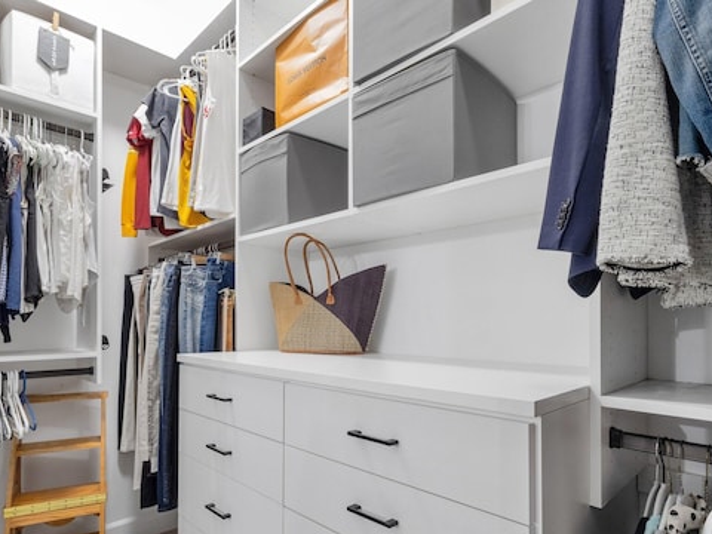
- Report the depth value at the gray fabric storage bin at (430, 128). In cm, please. Roughly is fine.
= 118
- Tell me if the gray fabric storage bin at (430, 128) would slide into a 20 cm opening without touching the sides.
= no
- Can you estimate how long the white storage bin at (39, 74) is? In cm, please. Roughly is fine.
= 38
